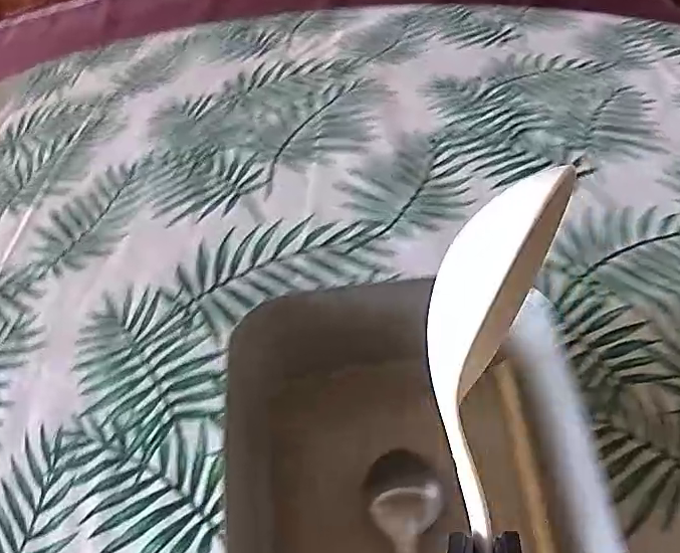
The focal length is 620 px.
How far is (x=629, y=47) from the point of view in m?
0.510

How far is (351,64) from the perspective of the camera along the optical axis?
48.8 centimetres

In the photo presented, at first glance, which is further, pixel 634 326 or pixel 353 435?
pixel 634 326

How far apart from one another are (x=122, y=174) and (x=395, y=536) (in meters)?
0.312

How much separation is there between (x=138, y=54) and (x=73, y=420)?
0.400 metres

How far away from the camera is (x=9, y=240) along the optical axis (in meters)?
0.381

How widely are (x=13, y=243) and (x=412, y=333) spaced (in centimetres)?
28.5

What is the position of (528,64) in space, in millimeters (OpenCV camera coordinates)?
(146, -181, 479)

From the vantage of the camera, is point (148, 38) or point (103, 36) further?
point (103, 36)

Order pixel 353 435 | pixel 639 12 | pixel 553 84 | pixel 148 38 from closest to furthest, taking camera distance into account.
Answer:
pixel 353 435 → pixel 553 84 → pixel 148 38 → pixel 639 12

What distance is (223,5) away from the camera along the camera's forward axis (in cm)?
91.7

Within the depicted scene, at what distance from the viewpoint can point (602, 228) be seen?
0.334 m

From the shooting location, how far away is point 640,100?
440 mm

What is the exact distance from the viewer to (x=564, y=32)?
0.528 meters

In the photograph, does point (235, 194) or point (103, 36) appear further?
point (103, 36)

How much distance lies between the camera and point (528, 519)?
21.8 cm

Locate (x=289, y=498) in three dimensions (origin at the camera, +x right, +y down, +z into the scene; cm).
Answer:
(-2.2, 8.6, 23.5)

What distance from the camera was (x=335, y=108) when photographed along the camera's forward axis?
439 millimetres

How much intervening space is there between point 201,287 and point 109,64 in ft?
1.127

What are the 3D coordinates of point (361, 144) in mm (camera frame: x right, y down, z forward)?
(11, -87, 404)

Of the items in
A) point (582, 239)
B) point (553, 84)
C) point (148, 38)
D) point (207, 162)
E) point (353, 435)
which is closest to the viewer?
point (353, 435)

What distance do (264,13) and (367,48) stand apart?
17.28 inches
